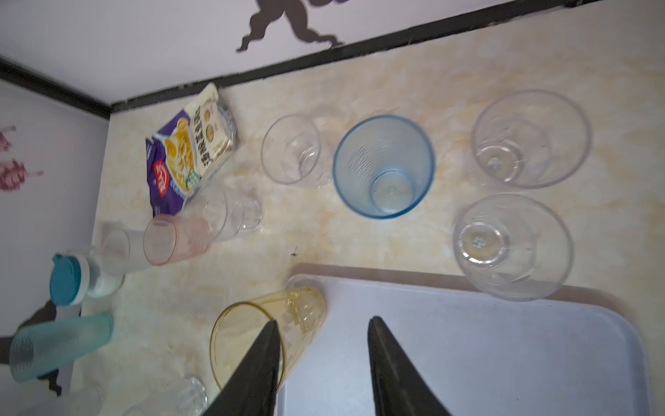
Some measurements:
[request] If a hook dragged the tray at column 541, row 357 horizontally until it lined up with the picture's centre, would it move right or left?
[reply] left
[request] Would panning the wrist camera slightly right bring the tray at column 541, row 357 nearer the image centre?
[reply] yes
